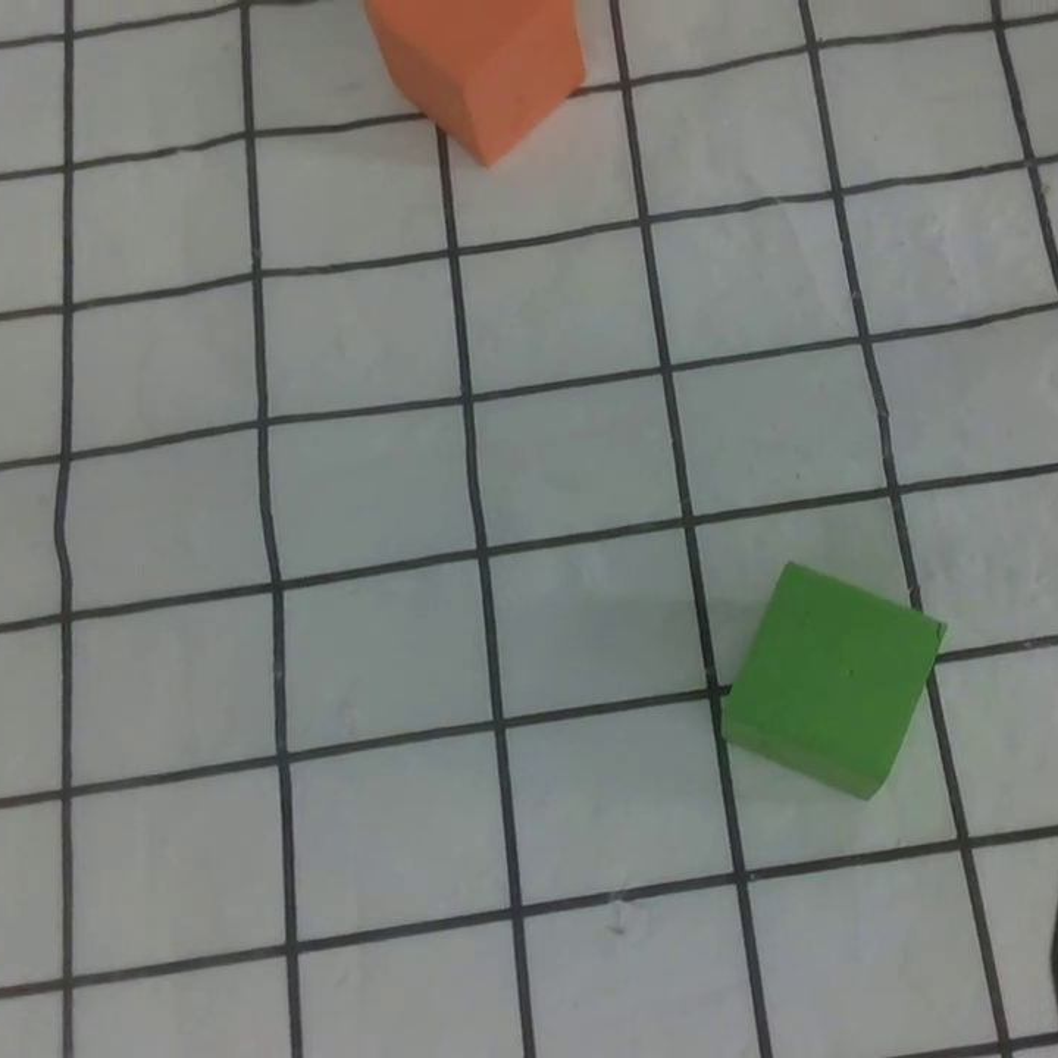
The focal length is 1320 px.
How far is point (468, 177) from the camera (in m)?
0.34
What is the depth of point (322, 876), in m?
0.28
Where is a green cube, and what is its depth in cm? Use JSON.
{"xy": [832, 678], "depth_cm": 26.2}
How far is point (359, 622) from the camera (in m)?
0.30
